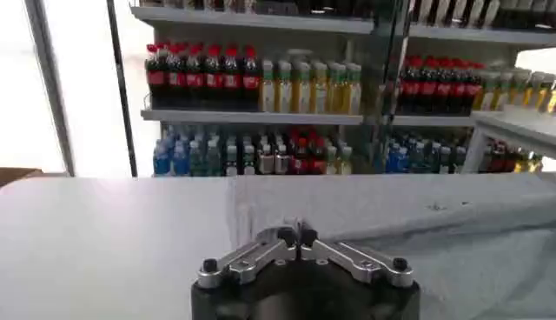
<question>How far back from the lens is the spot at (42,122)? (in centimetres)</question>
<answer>It's 168.7 centimetres away.</answer>
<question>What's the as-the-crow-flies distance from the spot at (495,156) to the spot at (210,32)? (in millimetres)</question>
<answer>Best guess: 1468 millimetres.</answer>
